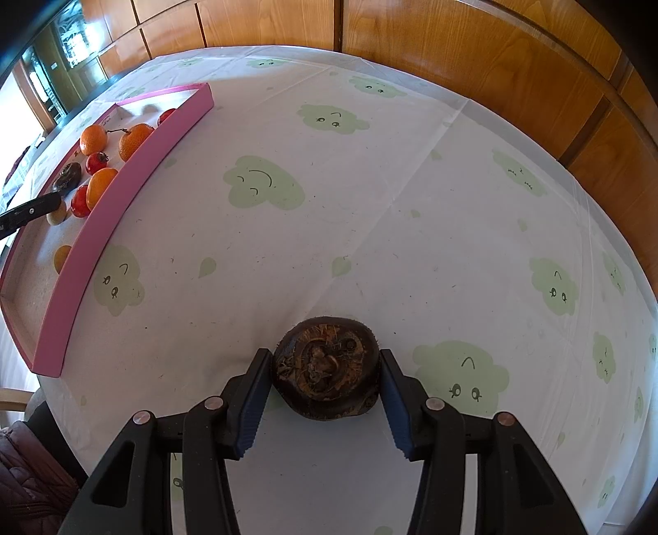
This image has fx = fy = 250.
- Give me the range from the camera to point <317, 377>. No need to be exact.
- about 4 inches
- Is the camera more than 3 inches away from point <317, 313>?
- yes
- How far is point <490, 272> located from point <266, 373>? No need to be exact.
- about 6 inches
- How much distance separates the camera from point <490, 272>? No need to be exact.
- about 6 inches
